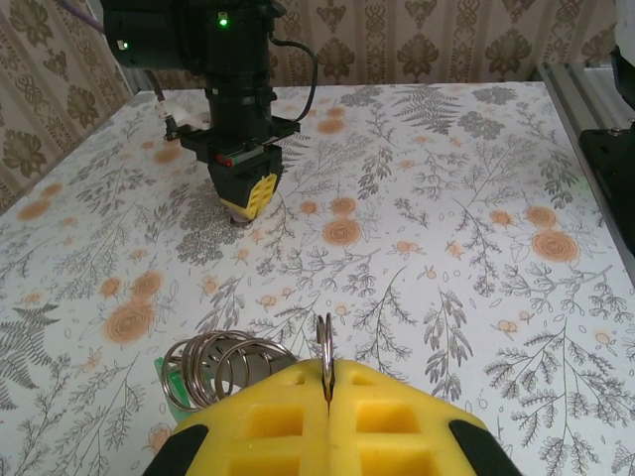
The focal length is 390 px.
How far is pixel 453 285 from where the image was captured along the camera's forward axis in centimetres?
34.1

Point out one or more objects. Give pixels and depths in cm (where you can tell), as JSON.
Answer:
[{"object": "floral table", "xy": [476, 248], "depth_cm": 36.7}, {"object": "thin metal keyring", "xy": [323, 342]}]

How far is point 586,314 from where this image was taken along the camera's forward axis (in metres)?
0.306

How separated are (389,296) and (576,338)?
0.146 m

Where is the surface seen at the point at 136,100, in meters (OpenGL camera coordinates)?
(-0.339, 0.254, -0.705)

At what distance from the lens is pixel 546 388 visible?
0.270 m

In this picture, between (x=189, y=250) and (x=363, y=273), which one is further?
(x=189, y=250)

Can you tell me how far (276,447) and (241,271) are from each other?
33.0cm

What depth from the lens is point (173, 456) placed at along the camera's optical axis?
0.057 meters

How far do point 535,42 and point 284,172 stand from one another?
0.451 metres

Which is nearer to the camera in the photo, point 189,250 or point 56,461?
point 56,461

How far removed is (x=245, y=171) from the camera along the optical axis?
0.350m

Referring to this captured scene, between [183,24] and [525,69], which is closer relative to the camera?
[183,24]

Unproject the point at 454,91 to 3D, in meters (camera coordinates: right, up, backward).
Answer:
(0.204, 0.224, -0.586)

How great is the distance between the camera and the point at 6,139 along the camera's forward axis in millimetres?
539

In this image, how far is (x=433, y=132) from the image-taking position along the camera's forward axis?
516 mm

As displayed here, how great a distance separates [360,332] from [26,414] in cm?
27.2

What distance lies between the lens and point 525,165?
1.464ft
